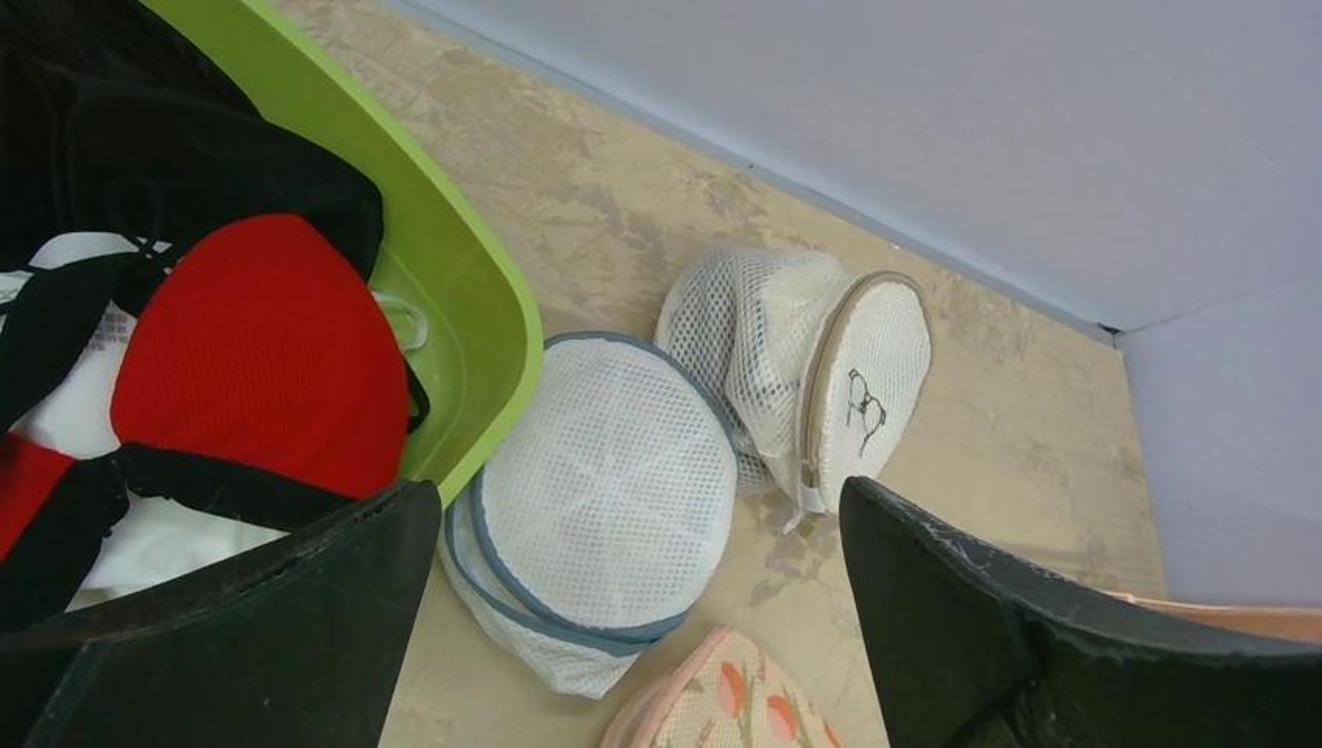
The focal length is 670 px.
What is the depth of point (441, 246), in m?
0.339
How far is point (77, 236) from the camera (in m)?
0.227
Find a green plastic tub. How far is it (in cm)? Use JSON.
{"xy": [448, 271], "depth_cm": 34.6}
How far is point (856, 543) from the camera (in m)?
0.136
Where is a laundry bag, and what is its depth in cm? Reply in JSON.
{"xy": [795, 335], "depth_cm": 38.1}
